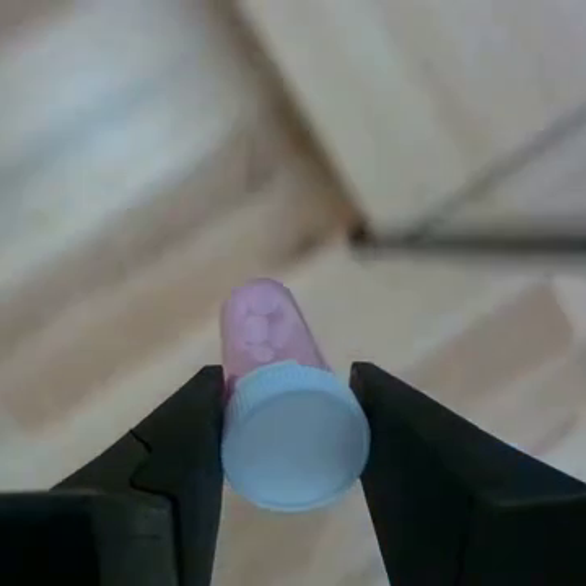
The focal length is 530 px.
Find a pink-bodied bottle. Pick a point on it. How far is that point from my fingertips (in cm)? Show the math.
Where the fingertips would meet: at (284, 390), depth ≈ 11.0 cm
Pink-bodied bottle: at (293, 450), depth ≈ 8.7 cm
Ahead = object depth - fingertip depth = 8.7 - 11.0 = -2.3 cm
Right of the fingertips ≈ -0.1 cm
Down from the fingertips ≈ 0.6 cm
Straight-line distance = √(ahead² + right² + down²) = √((-2.3)² + (-0.1)² + 0.6²) = 2.4 cm
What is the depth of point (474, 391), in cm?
32.1
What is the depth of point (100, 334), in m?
0.285
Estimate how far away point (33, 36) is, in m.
0.265
